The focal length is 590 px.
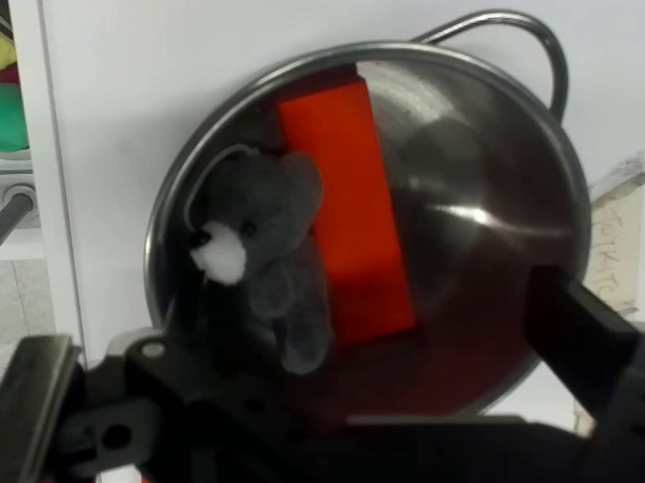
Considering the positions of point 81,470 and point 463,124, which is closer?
point 81,470

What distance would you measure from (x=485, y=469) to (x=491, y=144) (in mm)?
112

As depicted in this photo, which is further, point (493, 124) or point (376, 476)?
point (493, 124)

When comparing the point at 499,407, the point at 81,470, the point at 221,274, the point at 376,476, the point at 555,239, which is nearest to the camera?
the point at 376,476

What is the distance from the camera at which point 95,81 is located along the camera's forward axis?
0.182m

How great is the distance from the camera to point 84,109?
18.5 cm

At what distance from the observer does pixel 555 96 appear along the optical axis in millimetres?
208

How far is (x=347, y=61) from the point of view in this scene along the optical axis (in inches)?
5.85

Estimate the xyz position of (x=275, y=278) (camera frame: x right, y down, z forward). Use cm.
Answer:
(-1.3, 1.0, 16.4)

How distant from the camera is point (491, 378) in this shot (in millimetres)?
180

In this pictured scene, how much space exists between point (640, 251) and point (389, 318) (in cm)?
10.5

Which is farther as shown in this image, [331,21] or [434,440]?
[331,21]

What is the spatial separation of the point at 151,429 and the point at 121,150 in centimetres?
10.8

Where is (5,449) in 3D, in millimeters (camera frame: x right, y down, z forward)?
(-47, 31, 83)

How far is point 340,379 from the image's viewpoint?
19.0cm

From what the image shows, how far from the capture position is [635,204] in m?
0.226

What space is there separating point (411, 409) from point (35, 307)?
3.557 feet

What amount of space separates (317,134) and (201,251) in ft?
0.163

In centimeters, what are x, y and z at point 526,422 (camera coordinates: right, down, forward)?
(3.3, 3.0, 10.1)

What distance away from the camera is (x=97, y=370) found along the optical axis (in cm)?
11.3

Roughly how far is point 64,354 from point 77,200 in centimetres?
10.1

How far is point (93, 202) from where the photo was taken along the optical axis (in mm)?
196

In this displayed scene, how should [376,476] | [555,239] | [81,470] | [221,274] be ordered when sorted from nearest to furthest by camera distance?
[376,476] < [81,470] < [221,274] < [555,239]
